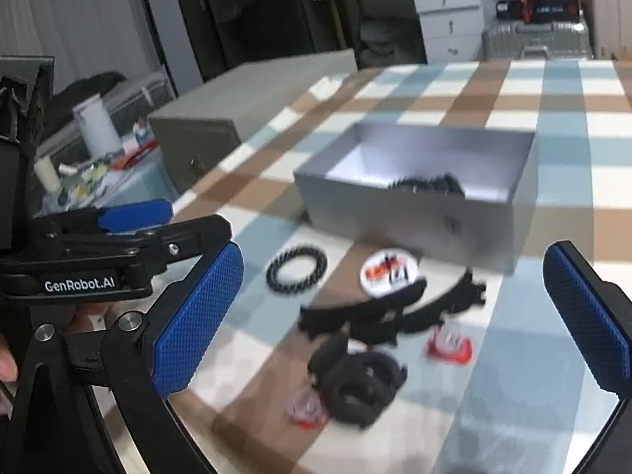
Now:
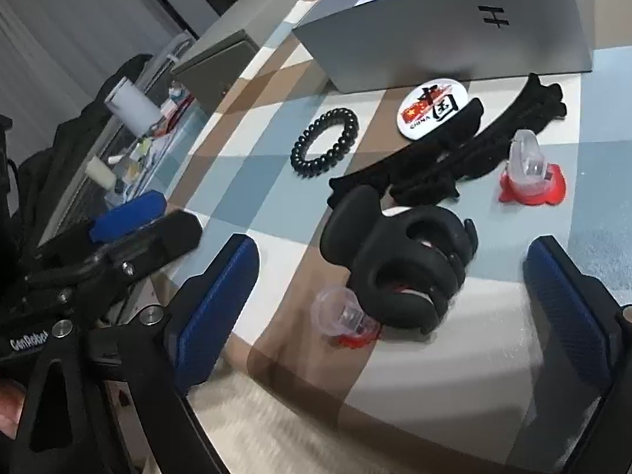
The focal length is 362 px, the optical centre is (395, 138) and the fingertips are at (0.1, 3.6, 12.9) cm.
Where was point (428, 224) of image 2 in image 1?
[377, 364]
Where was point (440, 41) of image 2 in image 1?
[406, 225]
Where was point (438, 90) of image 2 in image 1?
[396, 260]
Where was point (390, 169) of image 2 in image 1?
[351, 316]
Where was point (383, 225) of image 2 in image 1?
[347, 358]
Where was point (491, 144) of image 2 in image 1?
[427, 315]
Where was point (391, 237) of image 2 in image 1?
[352, 367]
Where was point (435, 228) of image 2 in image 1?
[382, 367]
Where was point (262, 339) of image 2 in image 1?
[228, 407]
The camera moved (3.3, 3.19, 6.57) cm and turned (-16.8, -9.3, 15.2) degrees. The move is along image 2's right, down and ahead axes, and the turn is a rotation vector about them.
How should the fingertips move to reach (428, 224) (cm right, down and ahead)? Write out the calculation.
In image 1: (377, 364)
Lens distortion: too large to triangulate
Depth by eye ≈ 12.5 cm
Right of the camera = (x − centre x) × depth / focal length = (428 − 395) × 12.5 / 362 = 1.1 cm
Down from the camera = (y − centre y) × depth / focal length = (224 − 138) × 12.5 / 362 = 3.0 cm
Offset = (right, down, depth) − fingertips = (1.1, 3.0, 12.5) − (0.1, 3.6, 12.9) = (1.0, -0.6, -0.4) cm
Between the fingers? yes
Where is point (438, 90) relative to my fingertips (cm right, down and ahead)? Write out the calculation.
In image 1: (396, 260)
Lens distortion: too large to triangulate
Depth by eye ≈ 20.0 cm
Right of the camera = (x − centre x) × depth / focal length = (438 − 395) × 20.0 / 362 = 2.4 cm
Down from the camera = (y − centre y) × depth / focal length = (90 − 138) × 20.0 / 362 = -2.7 cm
Offset = (right, down, depth) − fingertips = (2.4, -2.7, 20.0) − (0.1, 3.6, 12.9) = (2.3, -6.3, 7.1) cm
Between the fingers? no
